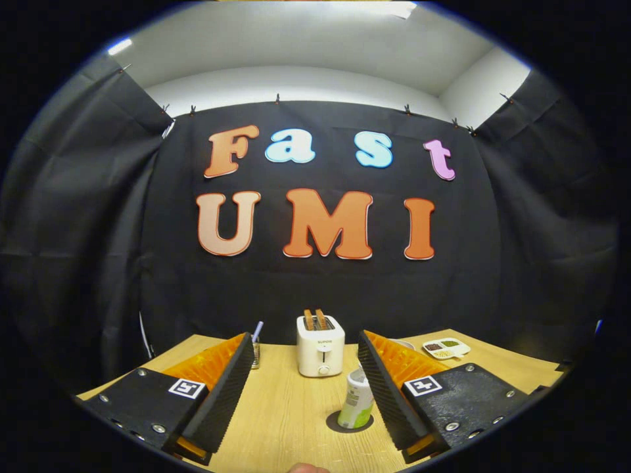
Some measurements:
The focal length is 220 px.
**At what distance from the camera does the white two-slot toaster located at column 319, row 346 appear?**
Estimated at 0.451 m.

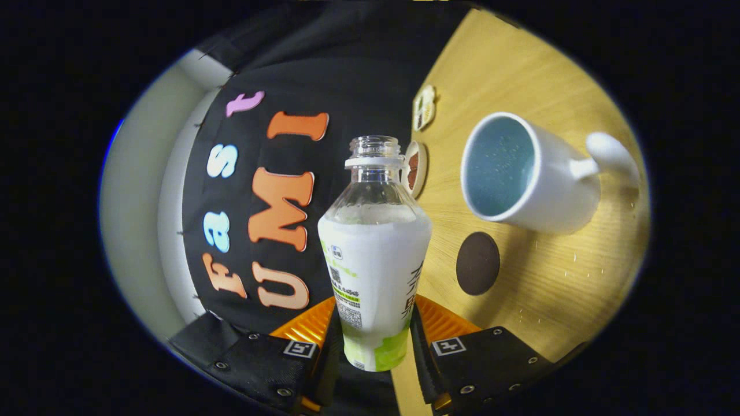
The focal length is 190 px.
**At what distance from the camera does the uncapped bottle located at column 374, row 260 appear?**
Estimated at 0.080 m.

